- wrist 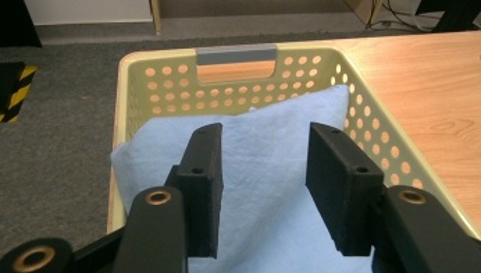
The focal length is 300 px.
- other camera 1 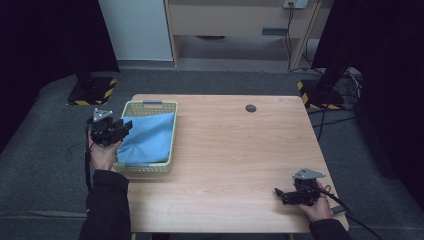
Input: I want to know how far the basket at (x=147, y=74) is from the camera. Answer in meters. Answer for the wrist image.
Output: 0.276
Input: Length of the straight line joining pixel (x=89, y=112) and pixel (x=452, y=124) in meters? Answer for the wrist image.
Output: 1.141
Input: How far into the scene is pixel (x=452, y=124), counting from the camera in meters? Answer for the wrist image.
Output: 0.363
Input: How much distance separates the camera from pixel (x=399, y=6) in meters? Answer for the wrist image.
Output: 1.759
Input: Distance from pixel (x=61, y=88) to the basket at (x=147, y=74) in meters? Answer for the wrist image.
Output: 1.143
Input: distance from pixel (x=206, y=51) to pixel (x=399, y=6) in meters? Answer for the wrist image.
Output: 1.892
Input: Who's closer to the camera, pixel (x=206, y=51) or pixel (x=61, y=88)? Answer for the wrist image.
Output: pixel (x=206, y=51)
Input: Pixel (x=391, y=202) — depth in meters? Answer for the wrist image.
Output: 0.068
